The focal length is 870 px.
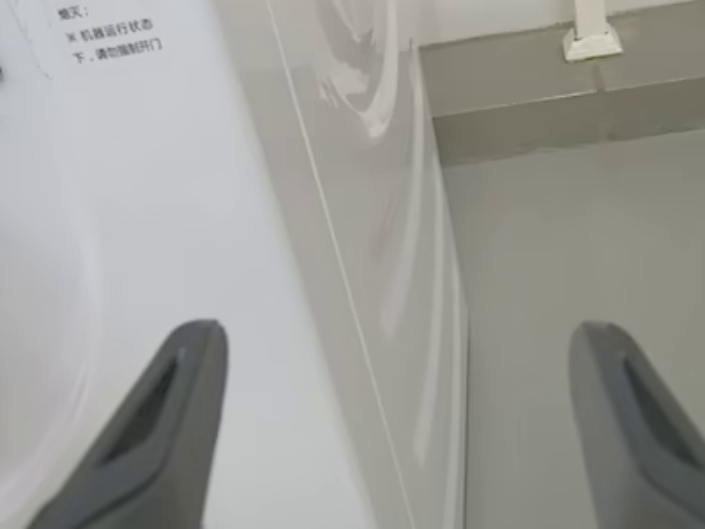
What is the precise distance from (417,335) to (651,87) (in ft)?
2.236

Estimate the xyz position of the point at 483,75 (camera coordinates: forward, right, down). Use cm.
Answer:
(121.9, 18.1, -26.4)

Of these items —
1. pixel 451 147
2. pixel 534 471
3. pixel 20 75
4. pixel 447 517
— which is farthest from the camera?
pixel 451 147

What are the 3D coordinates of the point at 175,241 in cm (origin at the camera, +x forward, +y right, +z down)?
(30.3, -6.2, -0.8)

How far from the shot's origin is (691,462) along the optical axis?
8.7cm

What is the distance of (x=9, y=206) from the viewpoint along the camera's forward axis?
0.324m

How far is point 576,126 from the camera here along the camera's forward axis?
3.674 feet

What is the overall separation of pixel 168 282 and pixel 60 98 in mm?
74

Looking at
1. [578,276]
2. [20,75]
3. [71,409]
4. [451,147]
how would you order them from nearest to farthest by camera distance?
[20,75]
[71,409]
[578,276]
[451,147]

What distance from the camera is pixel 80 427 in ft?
1.155

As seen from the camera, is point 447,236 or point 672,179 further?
point 672,179

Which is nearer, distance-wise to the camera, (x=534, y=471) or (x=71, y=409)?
(x=71, y=409)

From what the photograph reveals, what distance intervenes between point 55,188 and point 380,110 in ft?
0.766

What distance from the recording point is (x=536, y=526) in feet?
2.127

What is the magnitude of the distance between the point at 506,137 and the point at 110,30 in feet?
3.037

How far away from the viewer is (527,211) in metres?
1.027

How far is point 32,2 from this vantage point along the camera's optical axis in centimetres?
26.0

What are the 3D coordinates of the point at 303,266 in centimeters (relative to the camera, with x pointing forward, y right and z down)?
(31.2, -1.8, 0.1)

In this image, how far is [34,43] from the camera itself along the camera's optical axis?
10.52 inches

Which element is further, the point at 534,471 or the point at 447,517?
the point at 534,471

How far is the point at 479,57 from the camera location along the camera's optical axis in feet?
4.198

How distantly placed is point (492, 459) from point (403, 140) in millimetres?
290

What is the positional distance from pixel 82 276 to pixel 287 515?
137 millimetres
